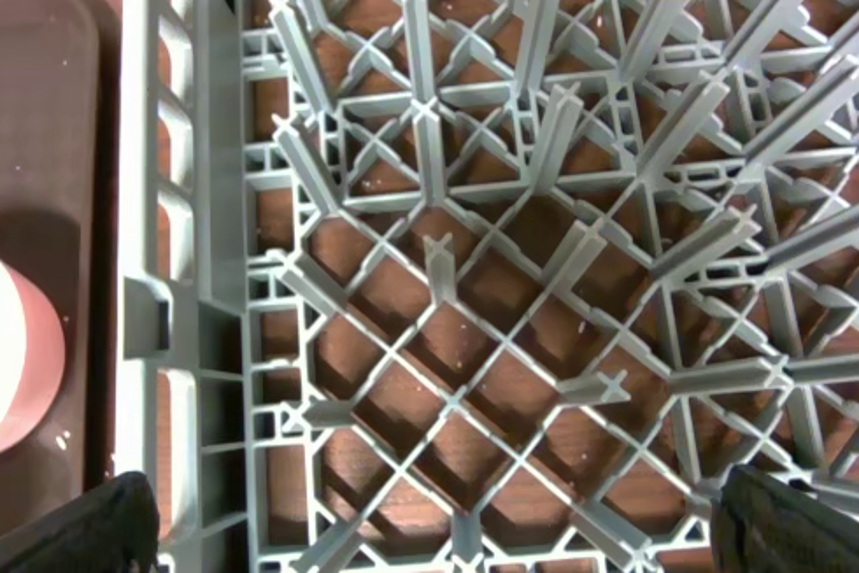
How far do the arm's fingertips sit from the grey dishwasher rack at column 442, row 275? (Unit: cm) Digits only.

13.5

